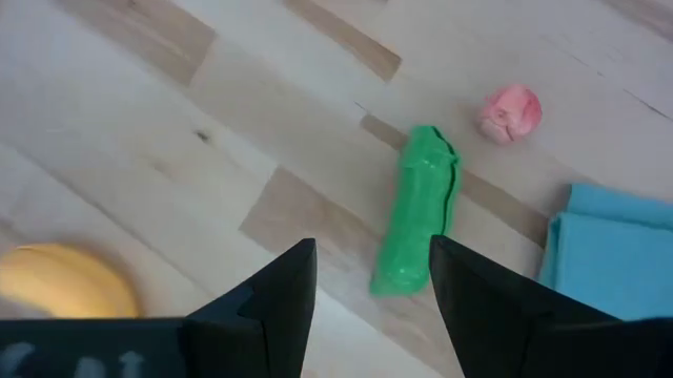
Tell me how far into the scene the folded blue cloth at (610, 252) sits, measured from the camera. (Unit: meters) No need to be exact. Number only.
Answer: 0.16
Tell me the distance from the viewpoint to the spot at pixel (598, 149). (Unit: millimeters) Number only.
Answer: 176
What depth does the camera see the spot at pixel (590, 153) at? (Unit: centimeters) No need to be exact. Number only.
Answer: 18
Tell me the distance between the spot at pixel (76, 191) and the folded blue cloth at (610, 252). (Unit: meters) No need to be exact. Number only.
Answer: 0.30
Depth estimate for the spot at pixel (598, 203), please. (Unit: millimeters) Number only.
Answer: 166
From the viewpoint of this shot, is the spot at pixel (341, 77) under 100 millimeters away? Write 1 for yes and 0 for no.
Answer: 0
